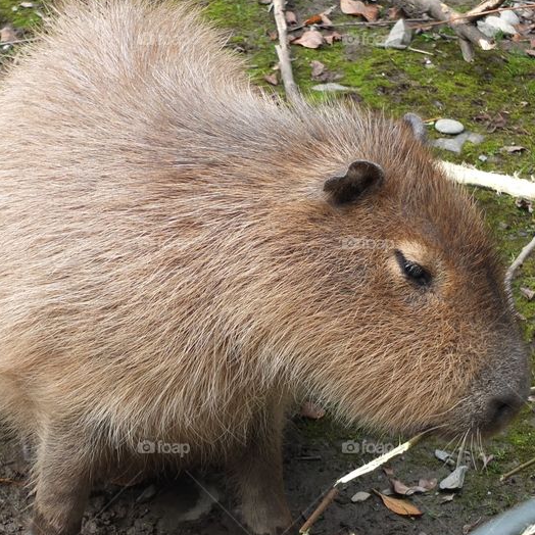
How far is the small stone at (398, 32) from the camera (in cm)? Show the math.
Edge pixels: (404, 20), (386, 48)
True span ≈ 20.7 cm
Span in the image = sqrt((404 - 386)^2 + (48 - 20)^2) = 33 px
Focal length ≈ 1060 px
Depth = focal length * true span / span in the image = 1060 * 20.7 / 33 = 664.9 cm
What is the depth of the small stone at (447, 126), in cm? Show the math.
Edge pixels: (434, 125), (464, 128)
True span ≈ 17.4 cm
Span in the image = sqrt((464 - 434)^2 + (128 - 125)^2) = 30 px
Depth = focal length * true span / span in the image = 1060 * 17.4 / 30 = 614.8 cm
